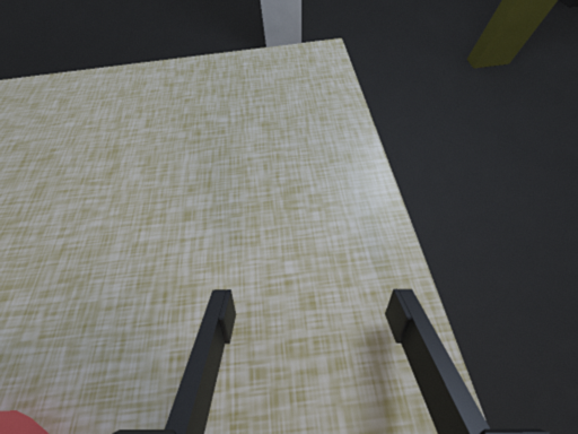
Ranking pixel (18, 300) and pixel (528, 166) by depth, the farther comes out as pixel (528, 166).
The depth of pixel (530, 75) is 1159 mm.
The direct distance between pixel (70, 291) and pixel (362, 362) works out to 168 mm.
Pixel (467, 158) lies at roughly 960 mm from the camera.
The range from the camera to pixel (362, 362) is 114 mm.
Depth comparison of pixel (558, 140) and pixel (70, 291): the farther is pixel (558, 140).
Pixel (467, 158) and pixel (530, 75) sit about 681 mm from each other.
